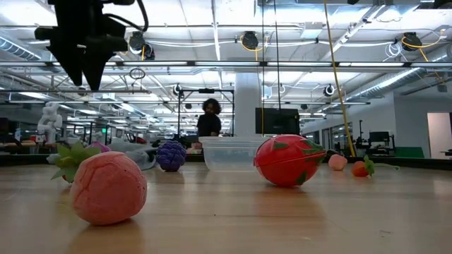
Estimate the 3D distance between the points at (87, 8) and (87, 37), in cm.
6.3
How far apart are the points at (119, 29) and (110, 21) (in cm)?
2.0
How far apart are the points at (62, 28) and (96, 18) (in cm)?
5.6
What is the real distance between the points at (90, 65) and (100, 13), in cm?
9.3
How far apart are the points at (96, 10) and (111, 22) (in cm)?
2.9
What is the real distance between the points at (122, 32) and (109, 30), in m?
0.027
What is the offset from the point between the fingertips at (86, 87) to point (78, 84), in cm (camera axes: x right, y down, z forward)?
-2.1, -0.9, 1.0
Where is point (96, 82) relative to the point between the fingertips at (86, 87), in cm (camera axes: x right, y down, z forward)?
3.1, -0.6, -2.2
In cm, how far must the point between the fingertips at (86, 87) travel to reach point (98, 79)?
4.2
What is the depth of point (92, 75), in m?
0.396
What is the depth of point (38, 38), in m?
0.405
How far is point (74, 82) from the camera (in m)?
0.433
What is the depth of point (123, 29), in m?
0.437
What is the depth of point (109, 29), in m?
0.412
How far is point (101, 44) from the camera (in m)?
0.338
